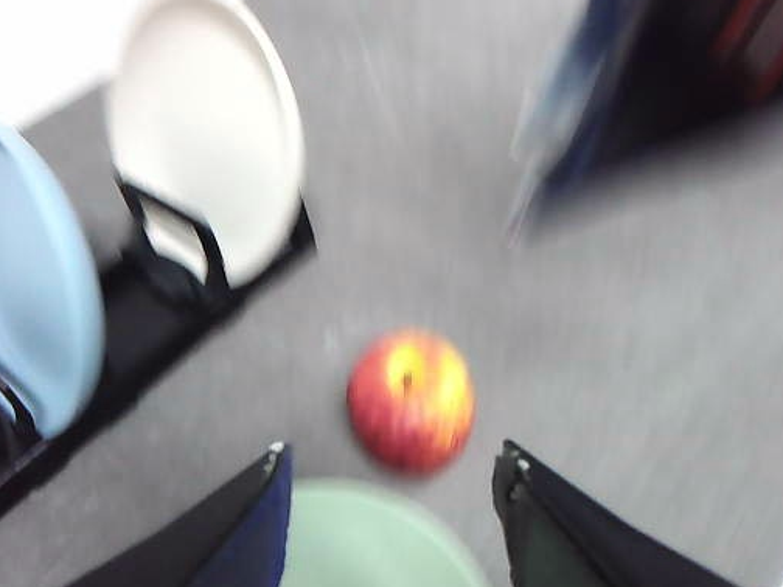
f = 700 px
> Given the gripper's current pointing direction, how far ahead of the fingertips is the apple, in centimetres?
23.3
> I'm aiming for the blue plate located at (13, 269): left or right from here?
left
> What advance is still needed to bring the fingertips level with the blue plate, in centimetres?
32.1
> Find the left/right offset of the apple relative to the tips of the gripper. I need it in centimetres. Use signs: + is right.
0.8
